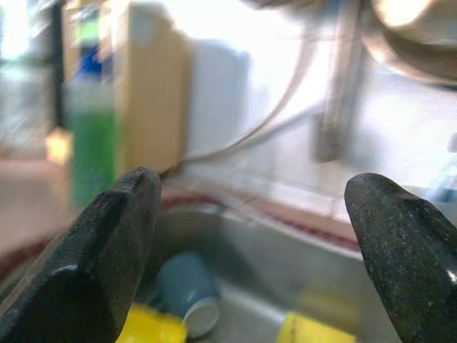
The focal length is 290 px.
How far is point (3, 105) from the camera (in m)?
0.594
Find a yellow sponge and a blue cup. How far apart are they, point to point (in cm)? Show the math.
Yellow sponge: pixel (298, 329), depth ≈ 39.9 cm
Blue cup: pixel (186, 293), depth ≈ 39.5 cm
Gap in the image plane ≈ 16.4 cm
Depth gap = 39.9 − 39.5 = 0.4 cm
Distance = √(gap in the image plane² + depth gap²) = √(16.4² + 0.4²) = 16.4 cm
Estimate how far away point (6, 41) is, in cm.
58.6
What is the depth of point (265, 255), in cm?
44.5
